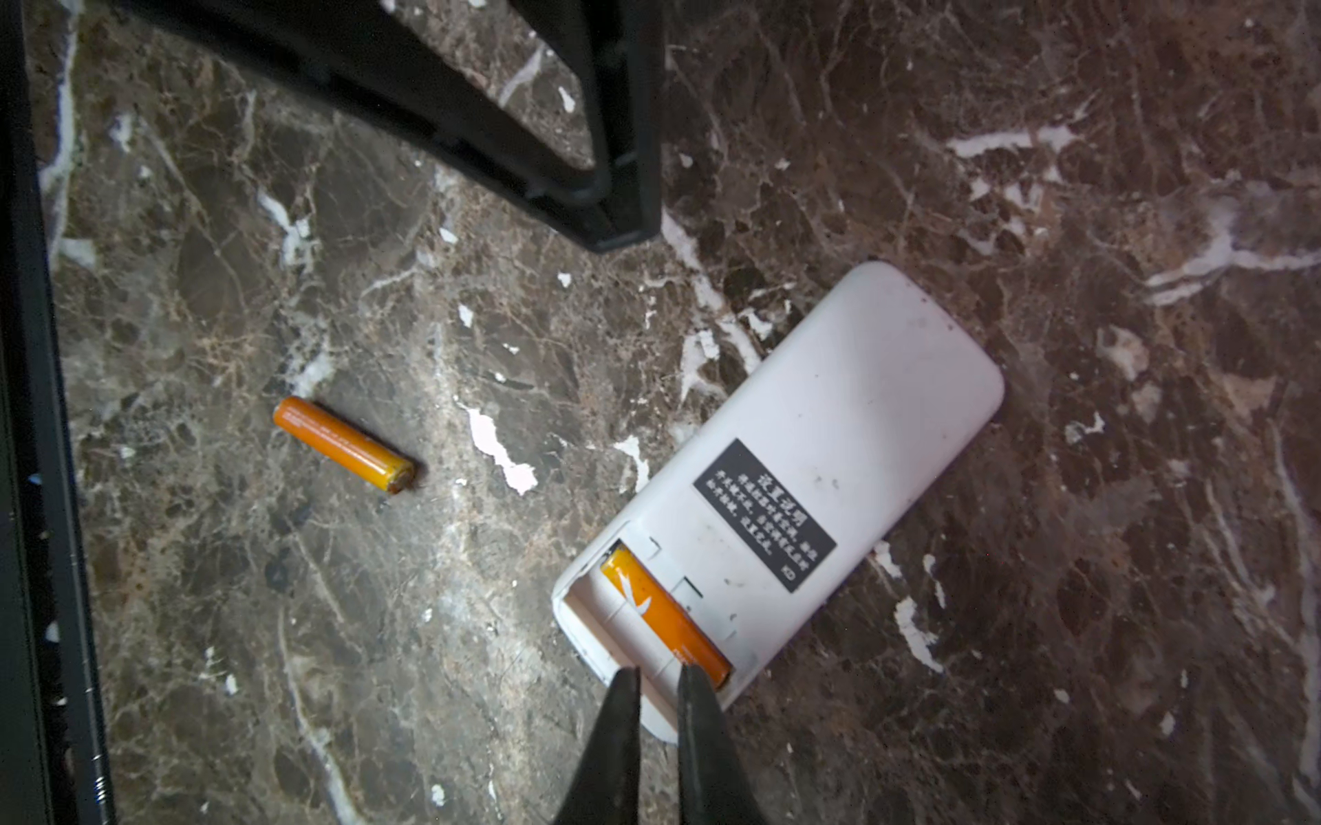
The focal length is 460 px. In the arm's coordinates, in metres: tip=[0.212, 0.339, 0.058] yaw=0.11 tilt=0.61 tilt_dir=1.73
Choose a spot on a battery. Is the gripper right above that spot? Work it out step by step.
Battery: pixel (653, 603)
Going straight down, the gripper lands at: (654, 647)
Error right in the picture ~ 0.000 m
Error up in the picture ~ 0.011 m
Picture right, in the arm's axes = (cos(yaw), sin(yaw)) = (cos(0.11), sin(0.11)) = (0.994, 0.110)
Picture up, in the arm's axes = (-sin(yaw), cos(yaw)) = (-0.110, 0.994)
Move = error right * picture right + error up * picture up = 0.000 * (0.994, 0.110) + 0.011 * (-0.110, 0.994) = (-0.001, 0.011) m
New position = tip + move = (0.212, 0.339) + (-0.001, 0.011) = (0.211, 0.350) m
Length of the move = sqrt((-0.001)**2 + 0.011**2) = 0.011 m
Lined up (within 0.02 m)? 0.011 < 0.02, so yes
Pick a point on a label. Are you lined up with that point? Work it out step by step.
Label: pixel (777, 528)
Going straight down, the gripper lands at: (654, 647)
Error right in the picture ~ 0.033 m
Error up in the picture ~ 0.030 m
Picture right, in the arm's axes = (cos(yaw), sin(yaw)) = (cos(0.11), sin(0.11)) = (0.994, 0.110)
Picture up, in the arm's axes = (-sin(yaw), cos(yaw)) = (-0.110, 0.994)
Move = error right * picture right + error up * picture up = 0.033 * (0.994, 0.110) + 0.030 * (-0.110, 0.994) = (0.030, 0.033) m
New position = tip + move = (0.212, 0.339) + (0.030, 0.033) = (0.242, 0.372) m
Length of the move = sqrt(0.030**2 + 0.033**2) = 0.045 m
Lined up (within 0.02 m)? 0.045 >= 0.02, so no
